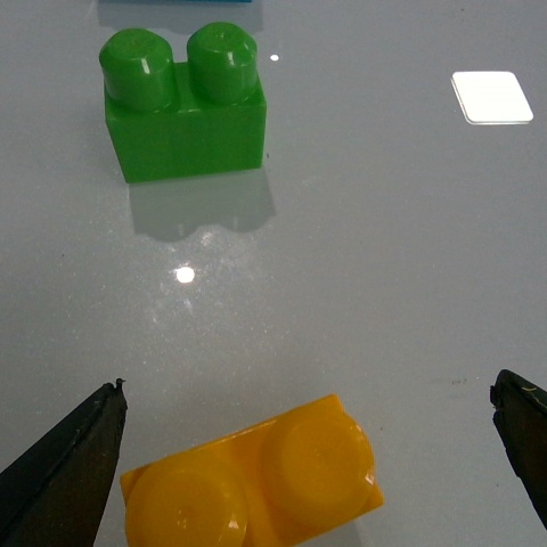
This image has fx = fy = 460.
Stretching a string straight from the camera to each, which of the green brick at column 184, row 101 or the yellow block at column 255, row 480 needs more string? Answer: the green brick
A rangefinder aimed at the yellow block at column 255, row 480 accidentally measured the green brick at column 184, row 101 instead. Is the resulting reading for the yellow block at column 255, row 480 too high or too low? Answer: too high
